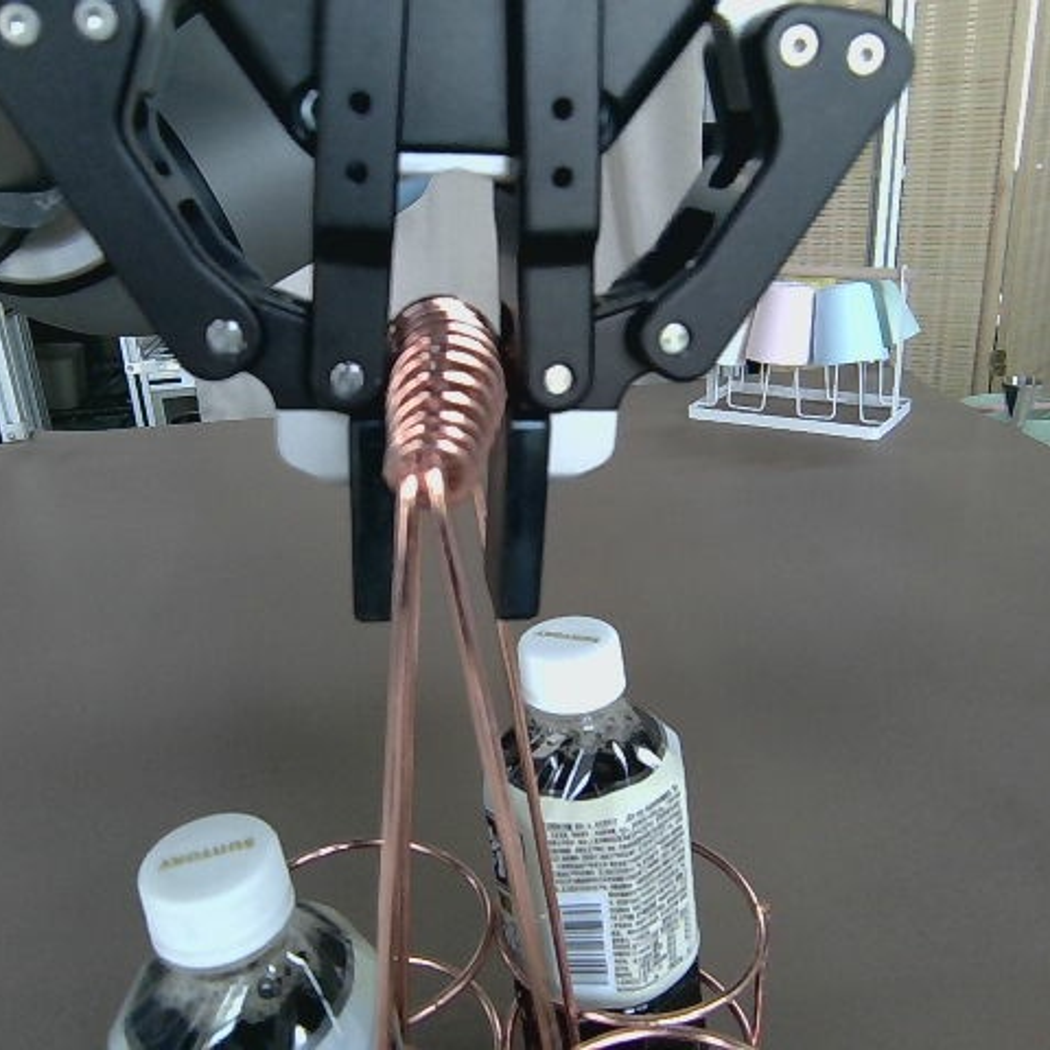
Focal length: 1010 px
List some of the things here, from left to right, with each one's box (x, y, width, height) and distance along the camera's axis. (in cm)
bottle with white cap: [107, 814, 269, 236], 20.3 cm
bottle with white cap: [503, 617, 197, 398], 28.7 cm
white cup rack: [689, 267, 223, 173], 121.6 cm

